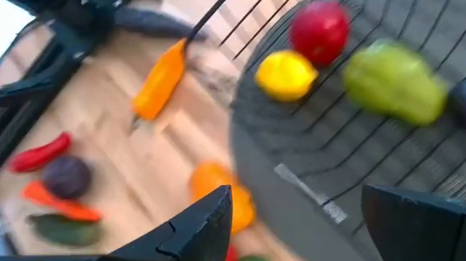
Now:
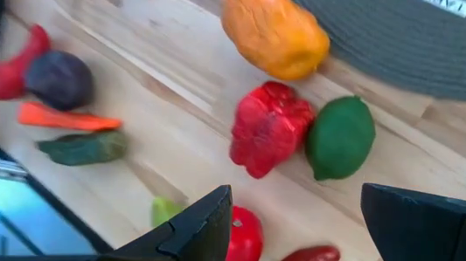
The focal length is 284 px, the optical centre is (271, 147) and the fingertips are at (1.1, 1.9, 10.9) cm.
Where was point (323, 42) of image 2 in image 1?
[250, 212]
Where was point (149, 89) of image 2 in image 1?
[130, 200]
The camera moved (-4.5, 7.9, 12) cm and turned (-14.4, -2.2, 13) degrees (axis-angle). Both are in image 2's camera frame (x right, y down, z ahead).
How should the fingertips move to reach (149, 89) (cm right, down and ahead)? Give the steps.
In image 1: (130, 200)
Lens distortion: small
With the camera's turn undone = (130, 200) rotated by (14.4, 2.2, -13) degrees = (154, 156)
Disparity in y = 156 - 89 = 67 px
Pixels from centre = 156 - 147 = 9 px
Depth = (focal length × move down - pixels from centre × move ahead) / disparity = (284 × 7.9 - 9 × 12) / 67 = (2243.6 - 108) / 67 = 2135.6 / 67 = 31.9 cm
Right of the camera = (x - centre x) × depth / focal length = (149 - 271) × 31.9 / 284 = -13.7 cm
Down from the camera = (y - centre y) × depth / focal length = (89 - 147) × 31.9 / 284 = -6.5 cm
Offset = (right, down, depth) - fingertips = (-13.7, -6.5, 31.9) - (1.1, 1.9, 10.9) = (-14.8, -8.4, 21.0) cm
If I closed now, would that point be between the fingertips? no
